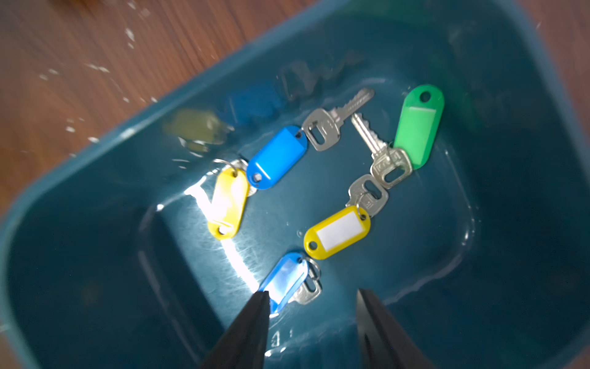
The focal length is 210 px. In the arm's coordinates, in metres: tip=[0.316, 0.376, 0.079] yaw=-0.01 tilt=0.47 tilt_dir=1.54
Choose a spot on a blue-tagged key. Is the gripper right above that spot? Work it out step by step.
Blue-tagged key: at (281, 152)
Going straight down, the gripper lands at: (305, 262)
Error right in the picture ≈ -0.018 m
Error up in the picture ≈ 0.072 m
Picture right, in the arm's axes = (cos(yaw), sin(yaw)) = (cos(-0.01), sin(-0.01)) = (1.000, -0.010)
Picture up, in the arm's axes = (-sin(yaw), cos(yaw)) = (0.010, 1.000)
Move = error right × picture right + error up × picture up = -0.018 × (1.000, -0.010) + 0.072 × (0.010, 1.000) = (-0.017, 0.072) m
New position = tip + move = (0.316, 0.376) + (-0.017, 0.072) = (0.299, 0.448) m
Distance to move = √((-0.017)² + 0.072²) = 0.074 m
Lined up (within 0.02 m)? 0.074 ≥ 0.02, so no
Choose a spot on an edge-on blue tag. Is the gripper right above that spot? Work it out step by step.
Edge-on blue tag: at (287, 275)
Going straight down, the gripper lands at: (305, 262)
Error right in the picture ≈ -0.013 m
Error up in the picture ≈ -0.009 m
Picture right, in the arm's axes = (cos(yaw), sin(yaw)) = (cos(-0.01), sin(-0.01)) = (1.000, -0.010)
Picture up, in the arm's axes = (-sin(yaw), cos(yaw)) = (0.010, 1.000)
Move = error right × picture right + error up × picture up = -0.013 × (1.000, -0.010) + (-0.009) × (0.010, 1.000) = (-0.013, -0.009) m
New position = tip + move = (0.316, 0.376) + (-0.013, -0.009) = (0.303, 0.367) m
Distance to move = √((-0.013)² + (-0.009)²) = 0.016 m
Lined up (within 0.02 m)? 0.016 < 0.02, so yes
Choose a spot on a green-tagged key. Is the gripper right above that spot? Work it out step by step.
Green-tagged key: at (425, 100)
Going straight down, the gripper lands at: (305, 262)
Error right in the picture ≈ 0.073 m
Error up in the picture ≈ 0.102 m
Picture right, in the arm's axes = (cos(yaw), sin(yaw)) = (cos(-0.01), sin(-0.01)) = (1.000, -0.010)
Picture up, in the arm's axes = (-sin(yaw), cos(yaw)) = (0.010, 1.000)
Move = error right × picture right + error up × picture up = 0.073 × (1.000, -0.010) + 0.102 × (0.010, 1.000) = (0.074, 0.101) m
New position = tip + move = (0.316, 0.376) + (0.074, 0.101) = (0.390, 0.477) m
Distance to move = √(0.074² + 0.101²) = 0.125 m
Lined up (within 0.02 m)? 0.125 ≥ 0.02, so no
